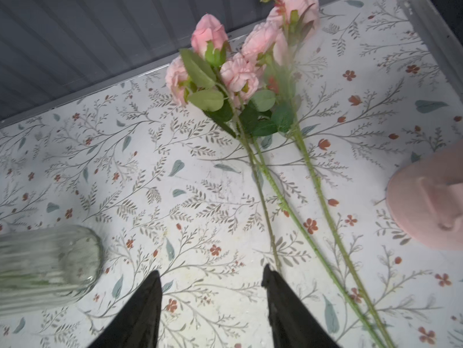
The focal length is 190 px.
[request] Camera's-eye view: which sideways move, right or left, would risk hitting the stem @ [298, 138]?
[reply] right
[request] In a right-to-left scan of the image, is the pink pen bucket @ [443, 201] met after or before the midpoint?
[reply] before
